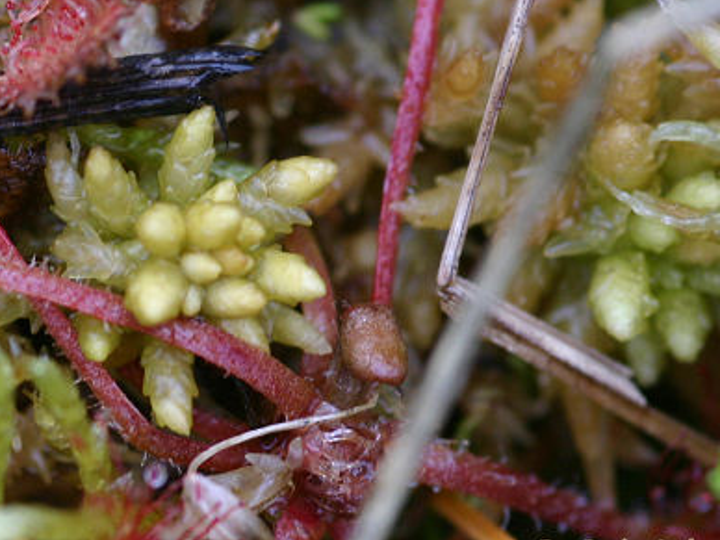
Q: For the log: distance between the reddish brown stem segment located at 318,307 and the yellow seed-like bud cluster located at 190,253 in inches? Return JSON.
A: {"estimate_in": 0.3}
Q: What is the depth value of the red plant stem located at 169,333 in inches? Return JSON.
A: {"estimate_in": 2.6}
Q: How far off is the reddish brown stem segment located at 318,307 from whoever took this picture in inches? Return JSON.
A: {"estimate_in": 2.8}
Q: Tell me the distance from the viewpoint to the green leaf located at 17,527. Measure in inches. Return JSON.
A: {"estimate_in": 2.2}
